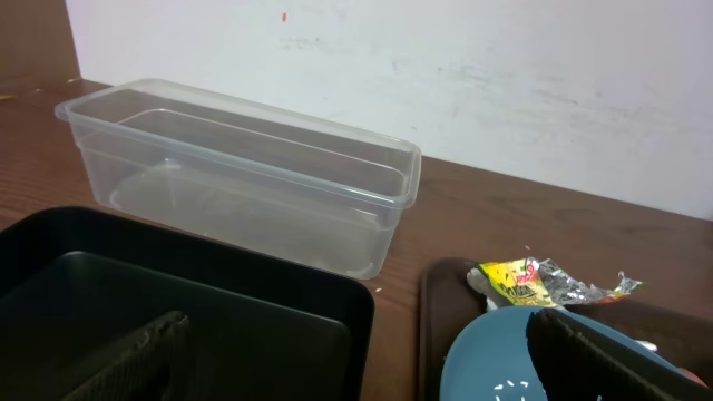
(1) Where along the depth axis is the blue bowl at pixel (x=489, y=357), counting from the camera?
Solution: About 0.248 meters.
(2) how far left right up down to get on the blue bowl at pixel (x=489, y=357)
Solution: Just 0.090 meters right and 0.133 meters down.
